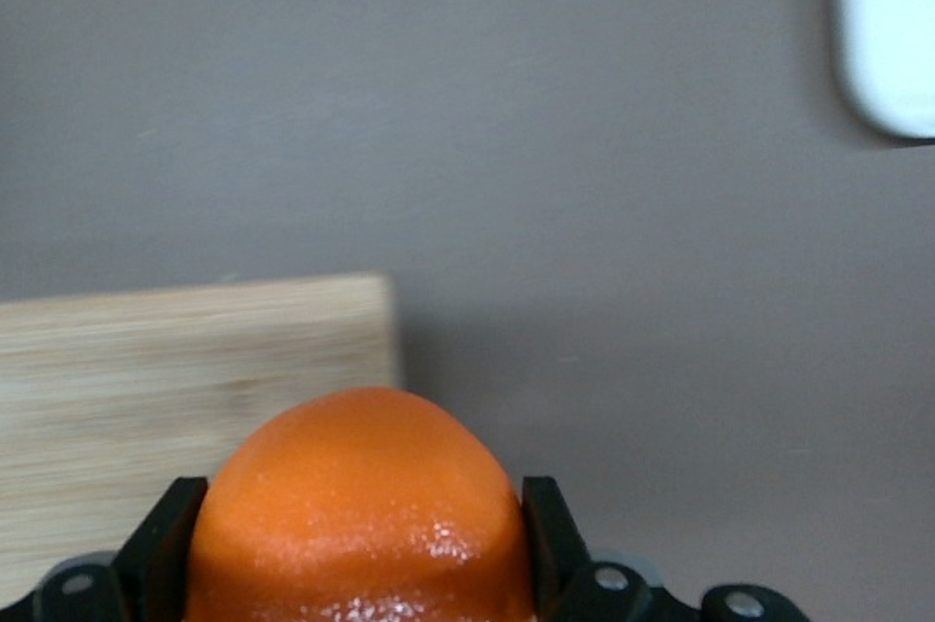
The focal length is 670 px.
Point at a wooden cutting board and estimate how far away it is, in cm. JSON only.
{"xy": [18, 432], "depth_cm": 23.3}
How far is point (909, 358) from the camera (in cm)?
27.7
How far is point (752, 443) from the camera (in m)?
0.27
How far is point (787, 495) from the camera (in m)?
0.27
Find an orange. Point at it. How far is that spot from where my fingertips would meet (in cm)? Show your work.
Where the fingertips would meet: pixel (364, 502), depth ≈ 16.4 cm
Orange: pixel (360, 531), depth ≈ 12.0 cm
Ahead = object depth − fingertip depth = 12.0 − 16.4 = -4.4 cm
Right of the fingertips ≈ 0.2 cm
Down from the fingertips ≈ -1.2 cm
Straight-line distance = √(ahead² + right² + down²) = √((-4.4)² + 0.2² + (-1.2)²) = 4.6 cm
